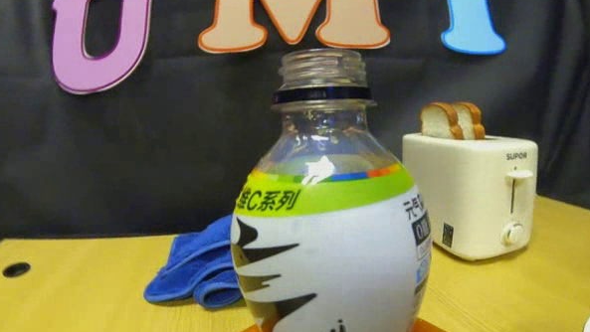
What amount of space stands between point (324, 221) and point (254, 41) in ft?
2.022

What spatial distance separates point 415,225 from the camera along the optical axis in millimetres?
83

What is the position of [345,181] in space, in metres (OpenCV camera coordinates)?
(0.013, 0.004, 0.081)

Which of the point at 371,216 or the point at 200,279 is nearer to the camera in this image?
the point at 371,216

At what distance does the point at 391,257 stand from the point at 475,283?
315mm

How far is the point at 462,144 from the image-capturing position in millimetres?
371

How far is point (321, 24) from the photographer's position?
2.012 feet

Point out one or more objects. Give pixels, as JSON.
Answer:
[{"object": "uncapped water bottle", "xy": [330, 258]}]

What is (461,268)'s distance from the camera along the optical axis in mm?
344

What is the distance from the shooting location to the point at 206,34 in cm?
59.2

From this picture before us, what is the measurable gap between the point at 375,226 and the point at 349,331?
0.036m

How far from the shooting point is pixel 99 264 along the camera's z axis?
409 millimetres

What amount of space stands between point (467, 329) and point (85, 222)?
78.1 cm

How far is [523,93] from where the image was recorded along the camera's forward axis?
64.4cm

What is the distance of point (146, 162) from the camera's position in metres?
0.636

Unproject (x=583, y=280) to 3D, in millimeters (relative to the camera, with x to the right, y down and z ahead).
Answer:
(336, 157, 237)

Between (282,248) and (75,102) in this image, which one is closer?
(282,248)

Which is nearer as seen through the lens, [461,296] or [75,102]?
[461,296]
